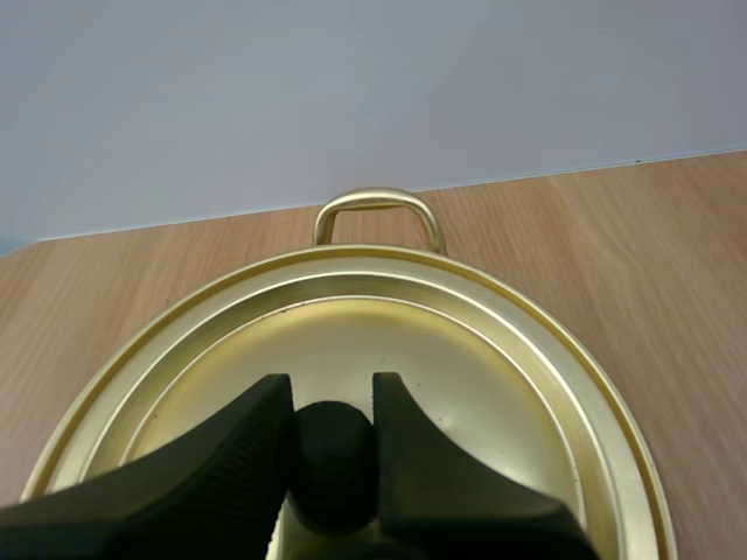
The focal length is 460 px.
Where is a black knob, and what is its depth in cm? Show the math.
Location: (333, 467)
Edge pixels: (333, 401), (333, 534)
Size in the image = 534 − 401 = 133 px
Real size ≈ 3.2 cm
Distance from the camera = focal length × real size / size in the image = 460 × 3.2 / 133 = 11.1 cm
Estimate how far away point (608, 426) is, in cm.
12.8
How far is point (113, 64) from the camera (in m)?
0.24
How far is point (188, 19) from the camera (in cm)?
22.7
